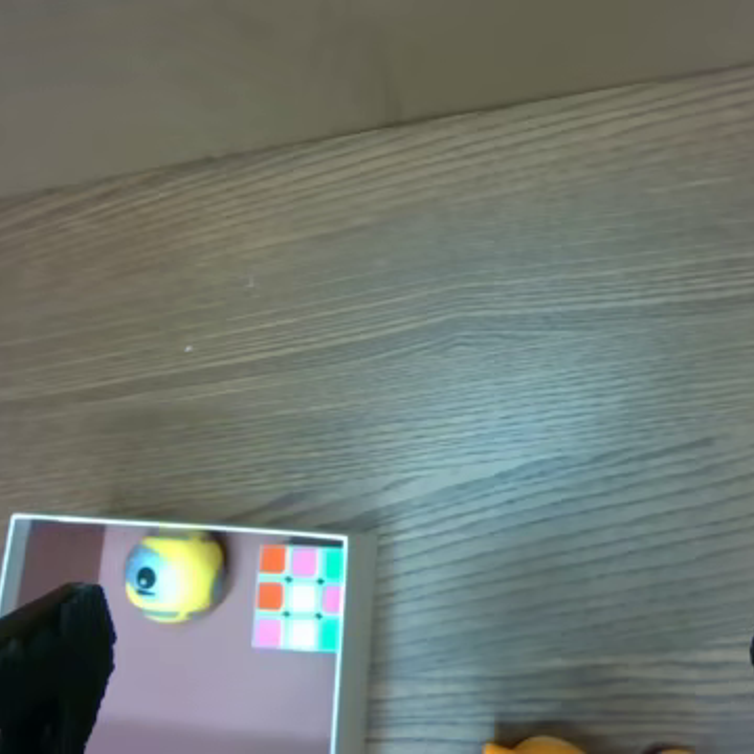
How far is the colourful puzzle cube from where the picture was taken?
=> 37.8 cm.
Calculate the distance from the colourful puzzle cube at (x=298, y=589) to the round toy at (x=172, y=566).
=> 7.6 cm.
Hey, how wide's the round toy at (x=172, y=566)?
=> 5.4 cm.
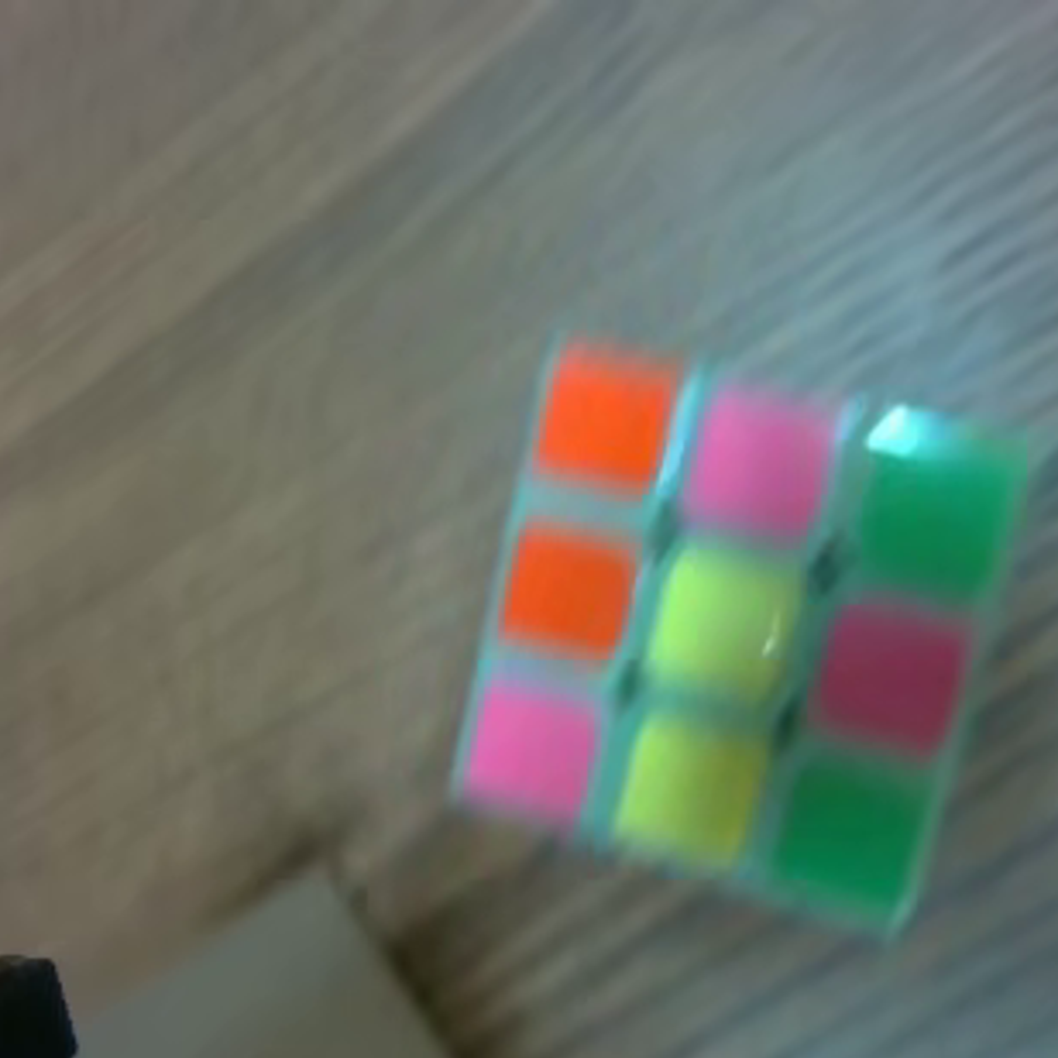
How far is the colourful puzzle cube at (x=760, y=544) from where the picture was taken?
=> 12.4 cm.
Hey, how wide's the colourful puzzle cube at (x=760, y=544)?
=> 5.5 cm.
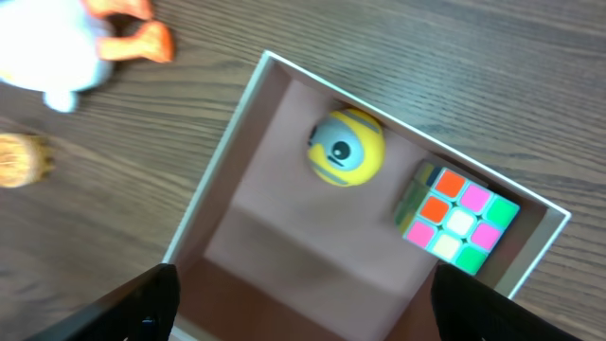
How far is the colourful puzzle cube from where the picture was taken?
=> 20.5 cm.
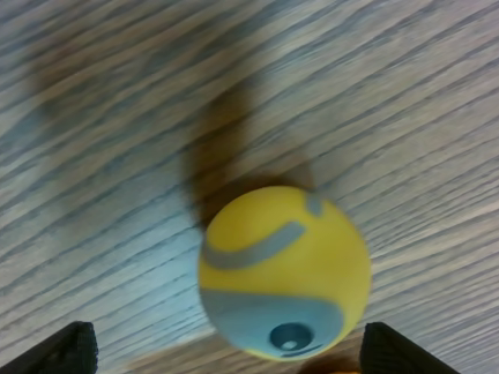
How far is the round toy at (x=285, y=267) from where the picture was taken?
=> 10.4 cm.
